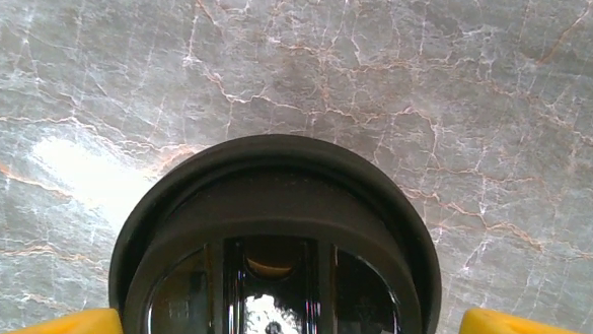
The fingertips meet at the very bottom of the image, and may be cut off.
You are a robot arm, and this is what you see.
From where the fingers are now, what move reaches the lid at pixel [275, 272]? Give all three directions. 0.4 centimetres to the left, 0.9 centimetres up and 0.8 centimetres forward
